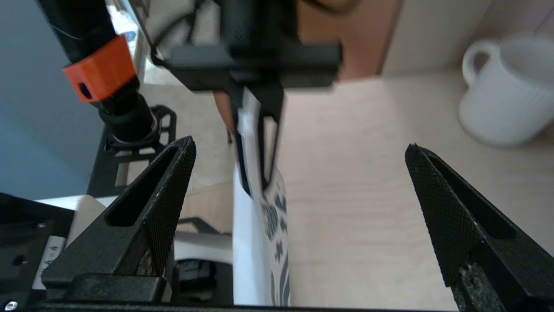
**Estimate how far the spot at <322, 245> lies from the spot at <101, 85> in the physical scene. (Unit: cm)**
44.0 cm

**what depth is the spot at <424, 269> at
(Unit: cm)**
25.9 cm

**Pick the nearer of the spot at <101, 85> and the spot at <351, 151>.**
the spot at <351, 151>

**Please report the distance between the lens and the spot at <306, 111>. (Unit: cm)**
40.2 cm

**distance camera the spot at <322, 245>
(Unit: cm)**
28.2 cm

